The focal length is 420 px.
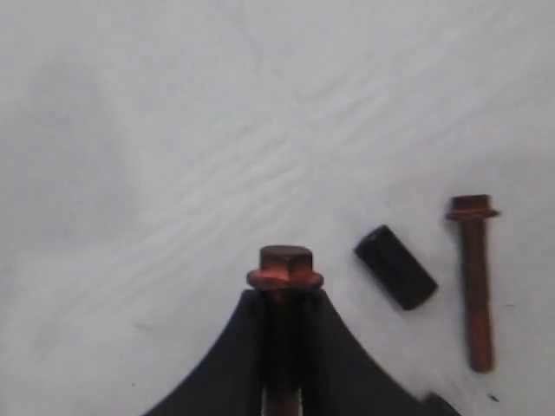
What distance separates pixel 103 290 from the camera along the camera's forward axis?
7.58 inches

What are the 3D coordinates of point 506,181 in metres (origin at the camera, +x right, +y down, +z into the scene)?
(0.094, -0.003, 0.179)

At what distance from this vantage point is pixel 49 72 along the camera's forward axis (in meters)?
0.192

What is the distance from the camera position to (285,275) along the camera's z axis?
10.2 cm

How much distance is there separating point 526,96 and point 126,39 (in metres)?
0.173

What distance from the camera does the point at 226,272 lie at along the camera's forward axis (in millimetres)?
189

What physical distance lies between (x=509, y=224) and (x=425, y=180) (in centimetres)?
3.9

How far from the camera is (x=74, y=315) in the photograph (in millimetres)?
194

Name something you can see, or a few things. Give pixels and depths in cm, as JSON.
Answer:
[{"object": "held bolt", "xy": [285, 264], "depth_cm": 10.1}]

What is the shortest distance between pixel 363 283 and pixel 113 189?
119 millimetres

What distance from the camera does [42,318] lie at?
0.195m

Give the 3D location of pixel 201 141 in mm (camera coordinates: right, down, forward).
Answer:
(-35, -21, 188)

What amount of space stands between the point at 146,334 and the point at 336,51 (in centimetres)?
15.1

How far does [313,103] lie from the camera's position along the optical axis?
184mm

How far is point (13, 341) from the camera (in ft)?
0.641
